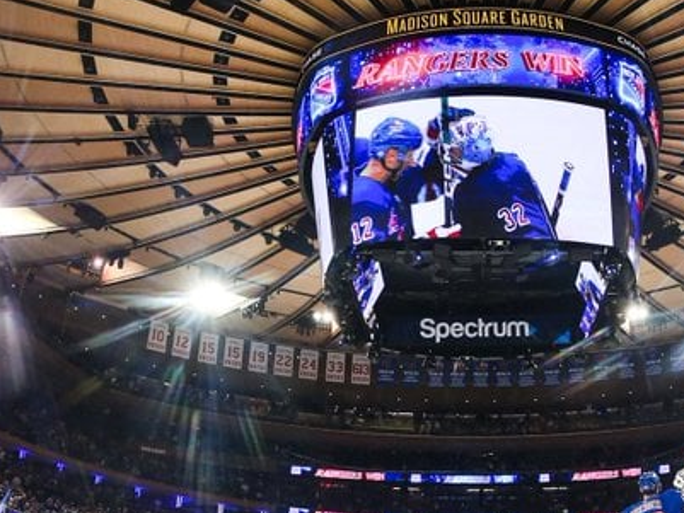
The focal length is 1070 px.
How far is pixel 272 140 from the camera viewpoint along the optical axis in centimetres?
1650

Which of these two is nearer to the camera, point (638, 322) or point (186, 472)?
point (638, 322)

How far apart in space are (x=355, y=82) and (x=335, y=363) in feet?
79.8

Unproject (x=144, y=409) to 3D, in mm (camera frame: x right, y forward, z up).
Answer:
(-6778, 37630, -5311)

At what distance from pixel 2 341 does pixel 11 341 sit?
0.23 m

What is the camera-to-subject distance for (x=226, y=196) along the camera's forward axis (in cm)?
1904

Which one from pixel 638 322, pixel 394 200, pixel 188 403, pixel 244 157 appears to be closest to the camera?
pixel 394 200

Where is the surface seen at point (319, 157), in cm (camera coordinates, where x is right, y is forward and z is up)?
(-27, 1364, 125)

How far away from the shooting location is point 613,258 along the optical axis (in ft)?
40.7

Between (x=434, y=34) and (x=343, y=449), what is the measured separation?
98.9ft

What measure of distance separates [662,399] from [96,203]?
2568 cm

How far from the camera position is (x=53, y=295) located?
1205 inches

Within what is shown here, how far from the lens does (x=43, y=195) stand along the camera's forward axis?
2094 cm

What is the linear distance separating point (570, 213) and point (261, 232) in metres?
9.22

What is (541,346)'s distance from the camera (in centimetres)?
1299

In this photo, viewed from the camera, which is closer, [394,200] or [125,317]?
[394,200]

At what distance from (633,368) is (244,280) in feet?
57.6

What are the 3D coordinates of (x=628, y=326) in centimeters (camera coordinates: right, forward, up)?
(806, 2947, -197)

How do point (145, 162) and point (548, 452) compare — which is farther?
point (548, 452)

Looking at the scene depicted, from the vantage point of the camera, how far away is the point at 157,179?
18567mm

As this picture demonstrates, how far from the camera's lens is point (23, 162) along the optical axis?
61.8 ft

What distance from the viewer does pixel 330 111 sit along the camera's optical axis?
1334cm

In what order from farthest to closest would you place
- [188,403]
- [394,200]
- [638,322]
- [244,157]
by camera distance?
[188,403], [638,322], [244,157], [394,200]
